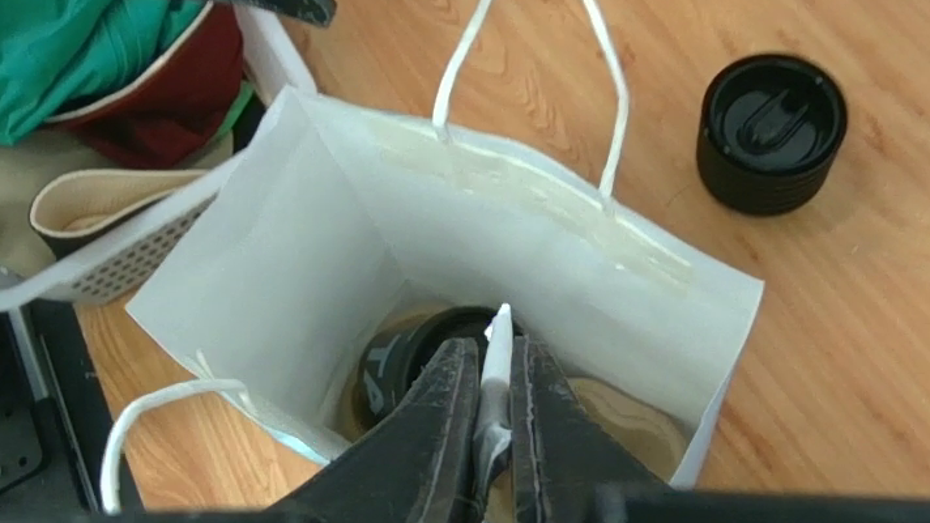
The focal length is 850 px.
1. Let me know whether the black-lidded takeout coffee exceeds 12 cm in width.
No.
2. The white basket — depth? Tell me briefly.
About 57.9 cm.
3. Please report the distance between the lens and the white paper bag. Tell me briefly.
The camera is 38.9 cm from the white paper bag.
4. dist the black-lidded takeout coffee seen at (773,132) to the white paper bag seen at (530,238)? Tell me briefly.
Estimated: 23.9 cm.
